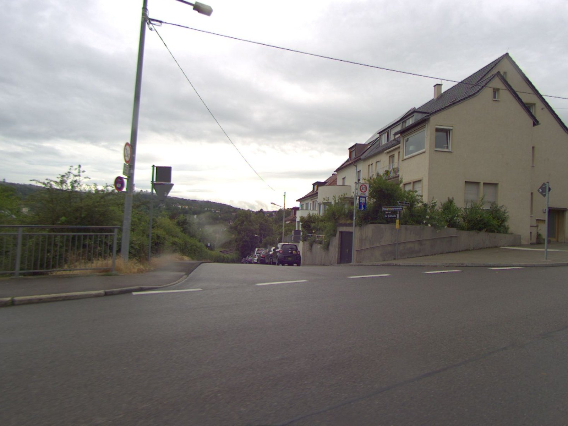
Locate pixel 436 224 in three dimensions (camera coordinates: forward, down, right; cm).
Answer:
(1731, 53, 739)

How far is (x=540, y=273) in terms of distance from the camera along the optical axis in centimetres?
1012

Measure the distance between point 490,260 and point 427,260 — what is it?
210cm

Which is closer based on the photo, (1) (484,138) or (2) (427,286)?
(2) (427,286)

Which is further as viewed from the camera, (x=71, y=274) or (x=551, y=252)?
(x=551, y=252)

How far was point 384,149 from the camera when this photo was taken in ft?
96.2

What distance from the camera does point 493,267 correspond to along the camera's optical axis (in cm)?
1148

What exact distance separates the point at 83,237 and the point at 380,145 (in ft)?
80.3

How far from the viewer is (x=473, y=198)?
2119 cm

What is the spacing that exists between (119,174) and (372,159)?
2548 centimetres

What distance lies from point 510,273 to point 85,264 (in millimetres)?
12018

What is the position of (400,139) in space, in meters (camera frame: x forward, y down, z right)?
(23.76, -4.72, 7.72)

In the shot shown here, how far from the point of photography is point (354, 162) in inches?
1416

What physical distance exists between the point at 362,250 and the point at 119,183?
13.1 meters

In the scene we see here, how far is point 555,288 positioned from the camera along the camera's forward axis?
7.84 m

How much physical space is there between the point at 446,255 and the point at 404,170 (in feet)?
30.3

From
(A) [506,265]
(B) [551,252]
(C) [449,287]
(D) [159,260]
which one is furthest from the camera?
(B) [551,252]

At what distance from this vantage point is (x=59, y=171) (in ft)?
33.9

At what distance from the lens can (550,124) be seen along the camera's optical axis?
970 inches

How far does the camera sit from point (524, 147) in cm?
2143

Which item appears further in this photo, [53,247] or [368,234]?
[368,234]

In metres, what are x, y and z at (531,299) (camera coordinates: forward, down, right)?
(6.78, 1.56, 4.64)

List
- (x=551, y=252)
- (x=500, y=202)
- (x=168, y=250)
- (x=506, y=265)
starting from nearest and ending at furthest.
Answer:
(x=506, y=265)
(x=551, y=252)
(x=168, y=250)
(x=500, y=202)
